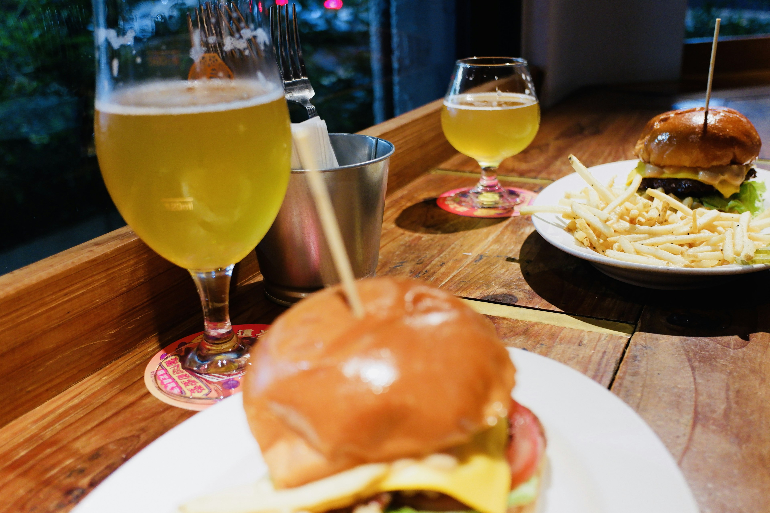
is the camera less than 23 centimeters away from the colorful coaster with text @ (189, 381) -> no
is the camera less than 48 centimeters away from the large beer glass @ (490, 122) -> no
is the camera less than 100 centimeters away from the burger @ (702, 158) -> yes
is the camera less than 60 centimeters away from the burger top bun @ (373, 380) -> yes
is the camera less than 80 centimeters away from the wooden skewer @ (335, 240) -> yes
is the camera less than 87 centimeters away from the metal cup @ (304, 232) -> yes
